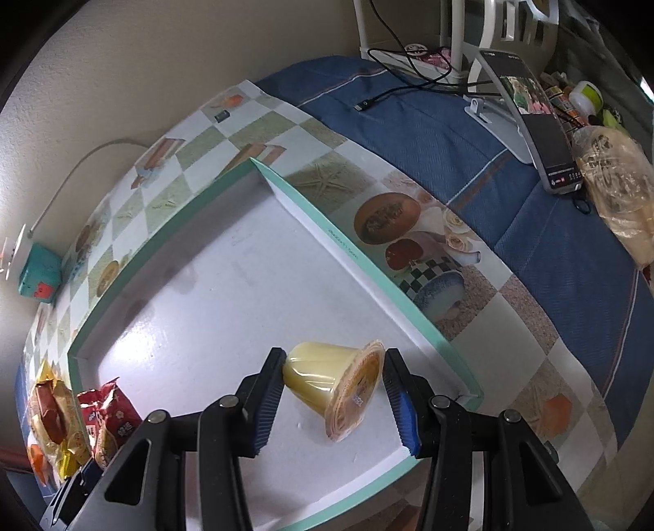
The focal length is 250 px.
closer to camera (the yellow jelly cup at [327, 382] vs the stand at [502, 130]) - The yellow jelly cup
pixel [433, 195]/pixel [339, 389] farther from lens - Pixel [433, 195]
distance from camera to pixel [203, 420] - 6.2 centimetres
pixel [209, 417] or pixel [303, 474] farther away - Pixel [303, 474]
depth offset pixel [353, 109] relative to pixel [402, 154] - 3.6 centimetres
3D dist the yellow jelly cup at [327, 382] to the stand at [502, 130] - 30.7 centimetres
